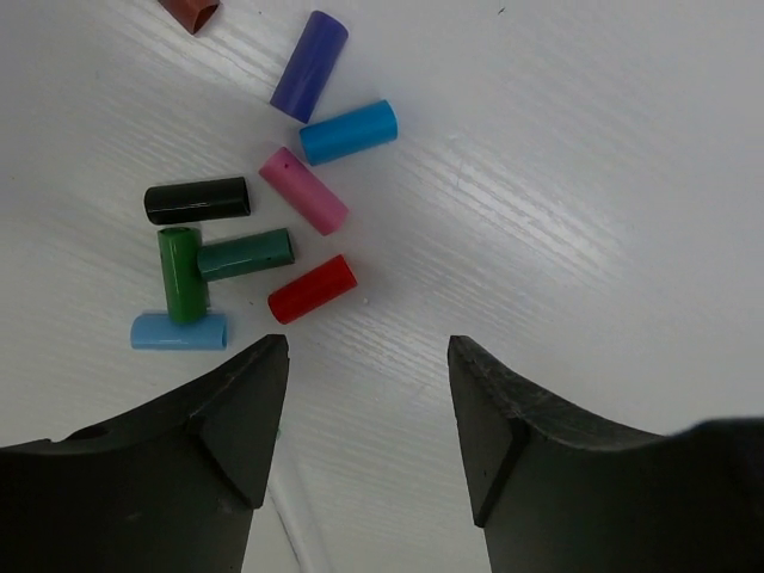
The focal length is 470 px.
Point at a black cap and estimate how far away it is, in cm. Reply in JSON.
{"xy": [197, 199], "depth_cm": 14.4}
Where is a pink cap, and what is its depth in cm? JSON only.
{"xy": [305, 191], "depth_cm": 14.9}
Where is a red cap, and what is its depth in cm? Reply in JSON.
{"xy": [312, 289], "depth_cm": 16.1}
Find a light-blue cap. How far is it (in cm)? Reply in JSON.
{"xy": [179, 331], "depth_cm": 15.9}
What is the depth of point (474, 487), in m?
0.11
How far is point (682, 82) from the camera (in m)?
0.16
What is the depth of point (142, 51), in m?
0.14
